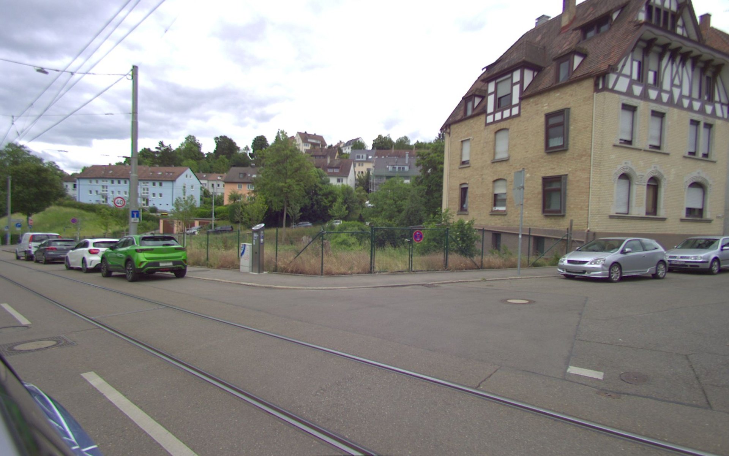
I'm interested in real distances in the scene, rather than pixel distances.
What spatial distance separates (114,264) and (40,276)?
4962mm

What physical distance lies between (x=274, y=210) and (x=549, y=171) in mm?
50655

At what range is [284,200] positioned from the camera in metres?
55.4

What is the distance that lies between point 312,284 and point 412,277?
371 cm

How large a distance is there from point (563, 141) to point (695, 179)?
7.72 metres

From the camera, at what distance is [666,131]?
18.8 metres

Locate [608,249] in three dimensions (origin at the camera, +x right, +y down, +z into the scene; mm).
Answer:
(9224, 819, 14026)

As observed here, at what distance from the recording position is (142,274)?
39.7ft

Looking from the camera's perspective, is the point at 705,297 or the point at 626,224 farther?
the point at 626,224

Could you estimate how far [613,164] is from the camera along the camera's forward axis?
1736 centimetres

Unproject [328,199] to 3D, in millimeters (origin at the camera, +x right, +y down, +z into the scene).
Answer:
(-5818, -5187, 73681)

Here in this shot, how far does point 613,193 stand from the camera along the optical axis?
1738 cm

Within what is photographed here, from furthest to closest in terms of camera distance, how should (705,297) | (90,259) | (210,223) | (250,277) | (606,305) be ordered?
(210,223), (90,259), (250,277), (705,297), (606,305)

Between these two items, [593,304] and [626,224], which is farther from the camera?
[626,224]

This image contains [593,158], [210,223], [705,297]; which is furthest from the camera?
[210,223]

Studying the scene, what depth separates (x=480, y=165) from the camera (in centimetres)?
2448

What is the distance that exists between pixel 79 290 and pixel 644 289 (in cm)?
1597

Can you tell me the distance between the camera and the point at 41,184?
75.1m

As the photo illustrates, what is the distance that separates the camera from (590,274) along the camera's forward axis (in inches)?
477

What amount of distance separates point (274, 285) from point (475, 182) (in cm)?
1781

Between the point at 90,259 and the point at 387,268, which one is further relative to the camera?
the point at 90,259

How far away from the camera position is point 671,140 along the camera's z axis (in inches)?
749

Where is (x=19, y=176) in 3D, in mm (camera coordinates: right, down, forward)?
(-64468, -9322, 72056)
